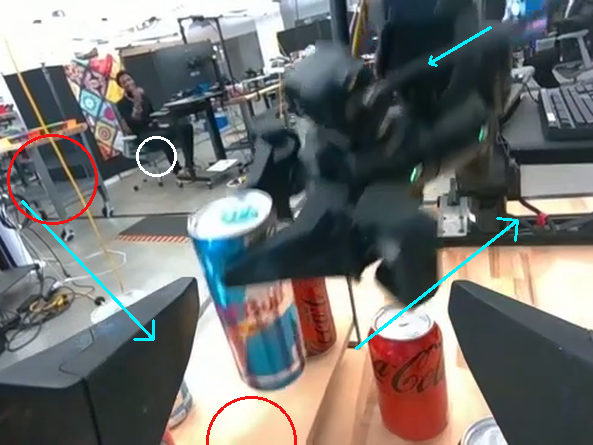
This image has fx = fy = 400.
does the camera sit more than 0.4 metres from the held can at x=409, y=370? nope
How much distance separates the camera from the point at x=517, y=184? 0.620 metres
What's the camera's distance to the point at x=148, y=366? 0.076 metres
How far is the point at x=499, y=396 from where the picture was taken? 0.086 metres
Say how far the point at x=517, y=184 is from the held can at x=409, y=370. 0.416 metres
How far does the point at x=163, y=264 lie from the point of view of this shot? 2.864 metres
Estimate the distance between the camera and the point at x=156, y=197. 4.458 metres
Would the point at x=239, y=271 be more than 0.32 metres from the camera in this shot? nope
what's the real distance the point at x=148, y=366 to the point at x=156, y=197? 4.658 metres
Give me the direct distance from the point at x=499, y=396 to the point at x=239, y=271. 0.160 metres
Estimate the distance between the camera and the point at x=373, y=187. 0.215 metres
